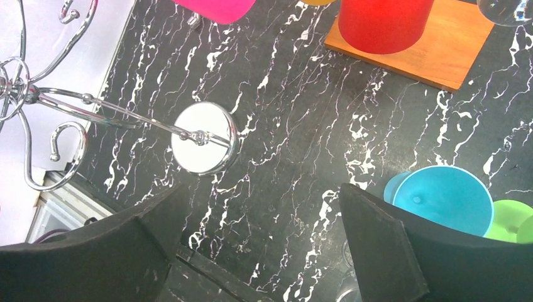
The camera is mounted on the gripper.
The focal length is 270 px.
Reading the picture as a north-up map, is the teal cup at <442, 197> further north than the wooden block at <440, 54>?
no
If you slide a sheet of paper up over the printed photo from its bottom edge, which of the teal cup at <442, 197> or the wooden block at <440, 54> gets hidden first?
the teal cup
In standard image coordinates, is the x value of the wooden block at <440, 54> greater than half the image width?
yes
